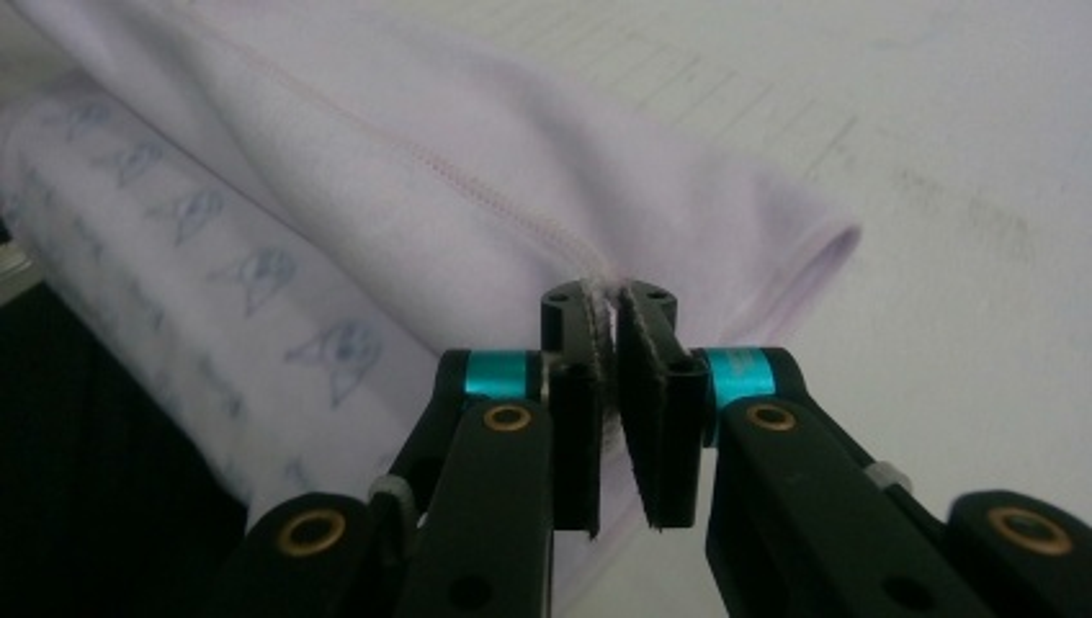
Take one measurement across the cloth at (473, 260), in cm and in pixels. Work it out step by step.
Actual span ≈ 29.2 cm
Edges: (39, 260), (843, 260)
Apparent span = 843 - 39 = 804 px
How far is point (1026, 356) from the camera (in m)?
0.165
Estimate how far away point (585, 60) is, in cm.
27.3
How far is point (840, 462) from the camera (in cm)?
6.0
